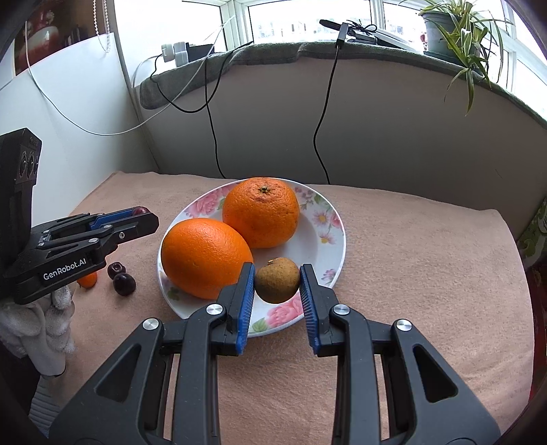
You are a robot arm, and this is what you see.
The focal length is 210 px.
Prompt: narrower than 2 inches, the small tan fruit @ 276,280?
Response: Yep.

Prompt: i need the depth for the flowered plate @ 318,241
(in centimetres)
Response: 18.8

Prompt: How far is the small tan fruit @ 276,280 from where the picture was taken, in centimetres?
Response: 10.6

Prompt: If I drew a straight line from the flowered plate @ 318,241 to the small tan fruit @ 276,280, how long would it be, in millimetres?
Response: 92

